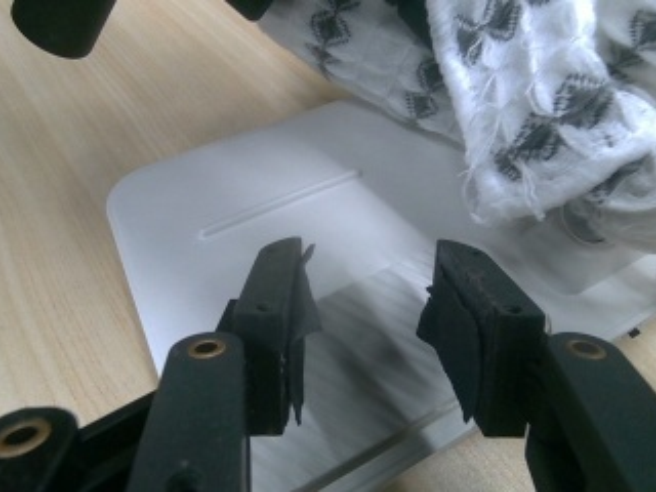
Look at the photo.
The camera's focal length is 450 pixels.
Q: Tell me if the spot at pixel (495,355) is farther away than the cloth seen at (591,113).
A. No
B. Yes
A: A
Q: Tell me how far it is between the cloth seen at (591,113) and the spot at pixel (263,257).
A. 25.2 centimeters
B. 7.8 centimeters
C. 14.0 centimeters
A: B
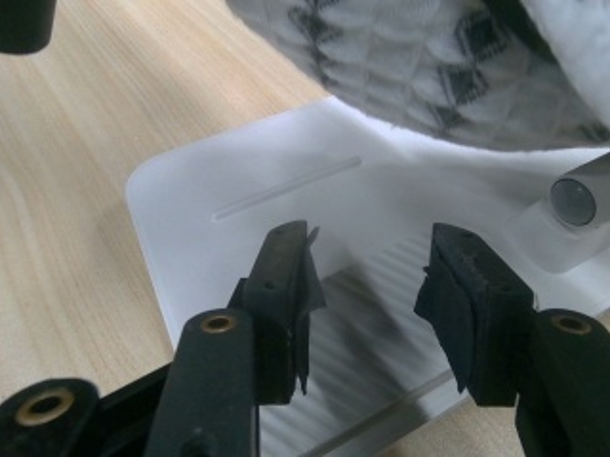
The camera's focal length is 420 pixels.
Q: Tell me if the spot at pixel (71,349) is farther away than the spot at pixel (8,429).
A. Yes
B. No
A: A
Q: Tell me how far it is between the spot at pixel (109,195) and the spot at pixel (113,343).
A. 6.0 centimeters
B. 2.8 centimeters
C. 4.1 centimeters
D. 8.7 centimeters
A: A
